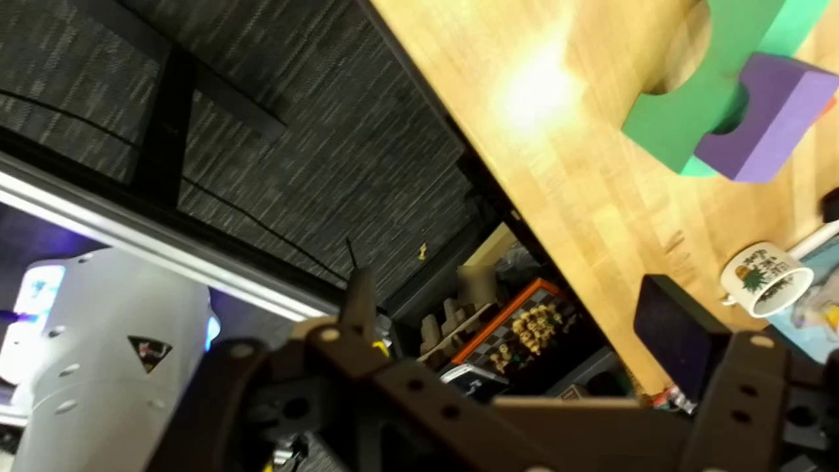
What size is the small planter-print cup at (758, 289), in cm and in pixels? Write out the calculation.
Actual size ≈ 8.5 cm
Edge pixels: (745, 310), (784, 251)
Size in the image = √((784 − 745)² + (310 − 251)²) = 71 px
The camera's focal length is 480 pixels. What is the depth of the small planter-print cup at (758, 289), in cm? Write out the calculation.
Depth = focal length × actual size / size in the image = 480 × 8.5 / 71 = 57.5 cm
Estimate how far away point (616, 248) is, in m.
0.520
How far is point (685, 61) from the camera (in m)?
0.399
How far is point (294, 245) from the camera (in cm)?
165.1
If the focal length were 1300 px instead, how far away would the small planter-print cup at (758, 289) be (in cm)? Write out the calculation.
Depth = focal length × actual size / size in the image = 1300 × 8.5 / 71 = 155.6 cm
